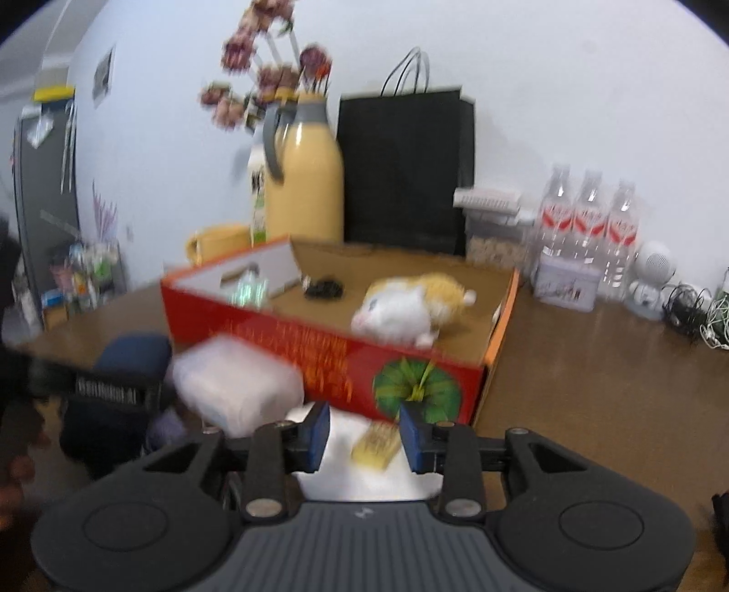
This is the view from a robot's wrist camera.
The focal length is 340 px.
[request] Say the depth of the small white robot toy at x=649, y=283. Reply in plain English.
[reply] I'd estimate 432 mm.
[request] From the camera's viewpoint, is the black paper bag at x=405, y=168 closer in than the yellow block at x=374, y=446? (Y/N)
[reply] N
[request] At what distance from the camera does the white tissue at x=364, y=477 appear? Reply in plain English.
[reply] The white tissue at x=364, y=477 sits about 173 mm away.
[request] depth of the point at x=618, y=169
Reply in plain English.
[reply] 430 mm.
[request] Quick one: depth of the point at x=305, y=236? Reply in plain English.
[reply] 530 mm.
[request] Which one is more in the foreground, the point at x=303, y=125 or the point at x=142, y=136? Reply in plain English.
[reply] Going with the point at x=303, y=125.
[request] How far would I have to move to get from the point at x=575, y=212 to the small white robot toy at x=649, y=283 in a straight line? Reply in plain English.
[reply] About 185 mm, straight-line.
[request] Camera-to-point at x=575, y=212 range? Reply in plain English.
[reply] That's 473 mm.
